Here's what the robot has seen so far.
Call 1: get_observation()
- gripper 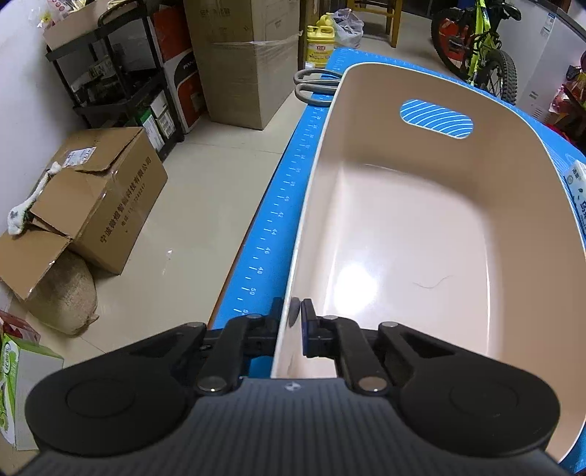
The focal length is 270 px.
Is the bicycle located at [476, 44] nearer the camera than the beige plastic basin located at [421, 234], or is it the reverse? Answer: the beige plastic basin
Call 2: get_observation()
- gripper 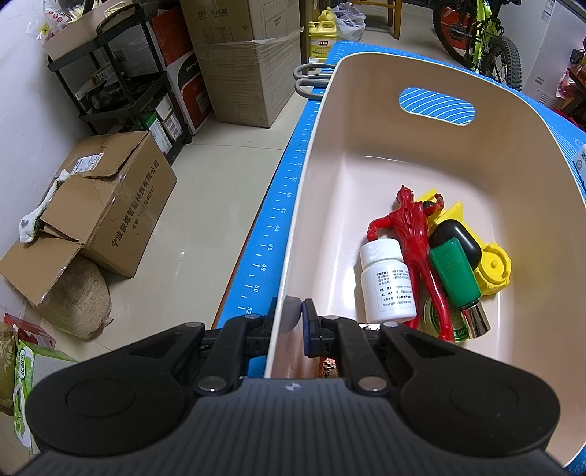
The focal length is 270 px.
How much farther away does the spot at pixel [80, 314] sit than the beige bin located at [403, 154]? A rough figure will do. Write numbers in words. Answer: eleven inches
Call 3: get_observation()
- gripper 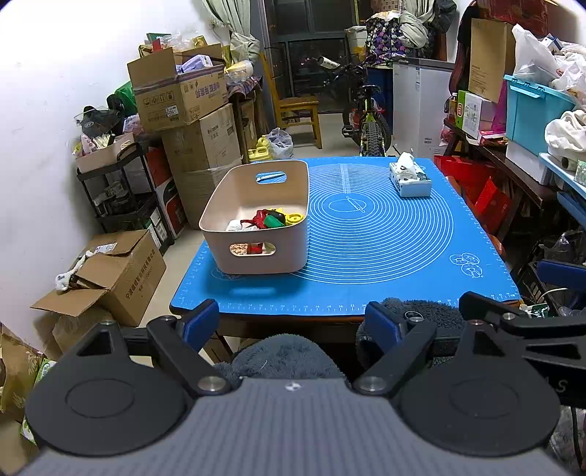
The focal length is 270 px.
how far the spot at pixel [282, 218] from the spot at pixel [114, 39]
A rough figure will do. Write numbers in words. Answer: sixty-eight inches
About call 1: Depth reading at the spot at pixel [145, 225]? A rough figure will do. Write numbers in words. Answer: thirty-one inches
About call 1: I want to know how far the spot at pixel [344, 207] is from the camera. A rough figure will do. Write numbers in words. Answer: ten inches
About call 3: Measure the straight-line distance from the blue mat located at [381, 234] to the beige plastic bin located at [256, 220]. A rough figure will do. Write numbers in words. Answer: eleven inches
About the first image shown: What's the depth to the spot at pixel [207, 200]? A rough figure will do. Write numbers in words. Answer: thirty-two inches
